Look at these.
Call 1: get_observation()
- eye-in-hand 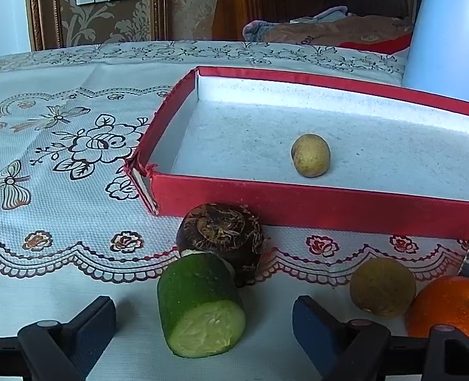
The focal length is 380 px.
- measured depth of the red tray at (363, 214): 207 millimetres
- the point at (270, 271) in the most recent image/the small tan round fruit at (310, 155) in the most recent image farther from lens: The small tan round fruit at (310, 155) in the most recent image
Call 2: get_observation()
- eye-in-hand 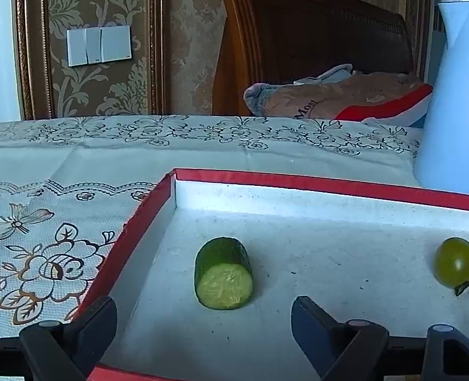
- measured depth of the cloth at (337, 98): 1155 millimetres
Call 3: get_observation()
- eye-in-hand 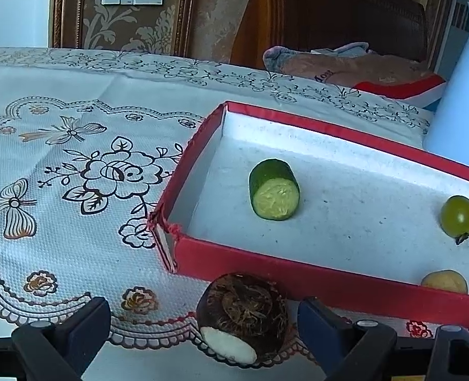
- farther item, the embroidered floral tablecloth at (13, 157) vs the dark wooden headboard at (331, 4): The dark wooden headboard
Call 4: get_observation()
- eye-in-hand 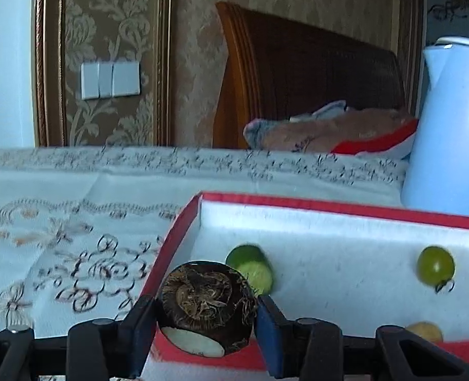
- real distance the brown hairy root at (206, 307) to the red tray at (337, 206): 263 millimetres
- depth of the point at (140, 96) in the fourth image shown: 1034 millimetres
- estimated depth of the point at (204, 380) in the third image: 151 millimetres
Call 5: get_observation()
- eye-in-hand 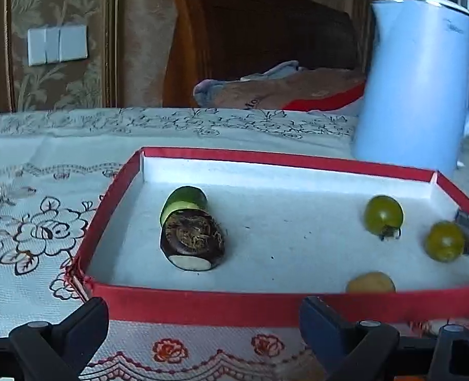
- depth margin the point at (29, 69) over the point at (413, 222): 475 millimetres
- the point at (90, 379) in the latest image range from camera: 162 millimetres
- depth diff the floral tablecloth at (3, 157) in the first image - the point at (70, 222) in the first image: 60 millimetres
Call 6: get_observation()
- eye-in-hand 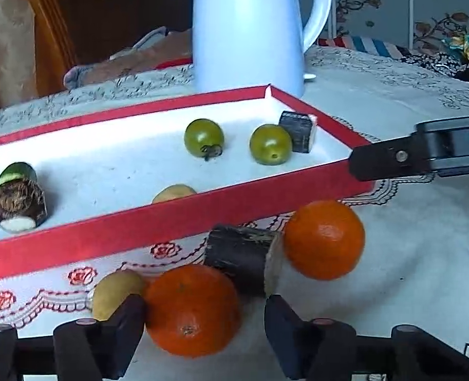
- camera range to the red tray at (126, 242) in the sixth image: 224 millimetres
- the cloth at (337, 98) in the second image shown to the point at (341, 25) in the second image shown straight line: 653 millimetres
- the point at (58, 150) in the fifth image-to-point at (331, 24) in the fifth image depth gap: 1752 millimetres
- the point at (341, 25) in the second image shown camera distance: 1589 millimetres
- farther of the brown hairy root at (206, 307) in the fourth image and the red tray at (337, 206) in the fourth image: The red tray
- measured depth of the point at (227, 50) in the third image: 1250 millimetres
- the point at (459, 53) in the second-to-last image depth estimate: 388 millimetres
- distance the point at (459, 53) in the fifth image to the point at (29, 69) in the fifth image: 892 millimetres
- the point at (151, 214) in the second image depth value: 264 millimetres
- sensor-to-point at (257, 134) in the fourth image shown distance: 1223 millimetres
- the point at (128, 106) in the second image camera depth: 987 millimetres
